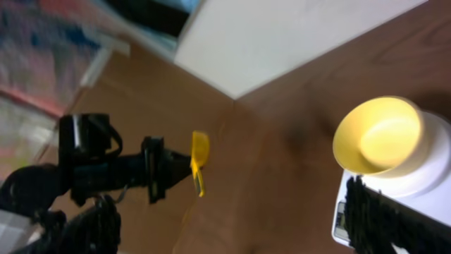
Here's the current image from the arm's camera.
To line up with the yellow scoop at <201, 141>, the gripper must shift left.
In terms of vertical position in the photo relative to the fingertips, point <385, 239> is further down.
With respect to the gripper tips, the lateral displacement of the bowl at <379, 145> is 233 millimeters to the right.
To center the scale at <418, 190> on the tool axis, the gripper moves 245 millimeters to the right and 121 millimeters down.
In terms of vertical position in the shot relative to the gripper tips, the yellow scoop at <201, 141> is further up.
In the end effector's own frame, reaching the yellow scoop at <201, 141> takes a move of 43 millimeters to the left, 132 millimeters down and 303 millimeters forward.
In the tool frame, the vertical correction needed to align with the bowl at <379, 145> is 97 millimeters down.
